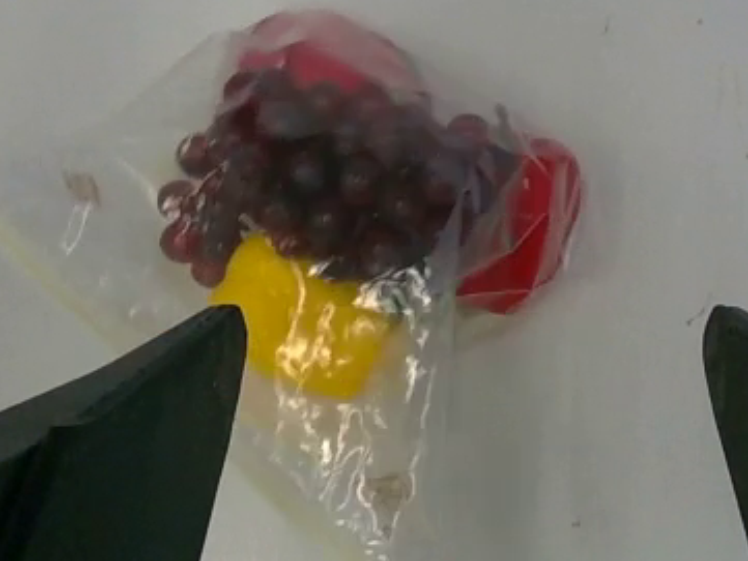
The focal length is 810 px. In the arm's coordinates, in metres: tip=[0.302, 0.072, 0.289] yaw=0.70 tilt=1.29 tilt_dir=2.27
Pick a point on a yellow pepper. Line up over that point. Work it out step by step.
Yellow pepper: at (313, 342)
Going straight down, the gripper lands at: (465, 491)
Offset right in the picture ≈ -0.066 m
Offset up in the picture ≈ 0.053 m
Picture right, in the arm's axes = (cos(yaw), sin(yaw)) = (cos(0.70), sin(0.70)) = (0.765, 0.644)
Picture up, in the arm's axes = (-sin(yaw), cos(yaw)) = (-0.644, 0.765)
Move = offset right × picture right + offset up × picture up = -0.066 × (0.765, 0.644) + 0.053 × (-0.644, 0.765) = (-0.085, -0.002) m
New position = tip + move = (0.302, 0.072) + (-0.085, -0.002) = (0.217, 0.070) m
Length of the move = √((-0.085)² + (-0.002)²) = 0.085 m
Lined up before moving (within 0.02 m)? 0.085 ≥ 0.02, so no
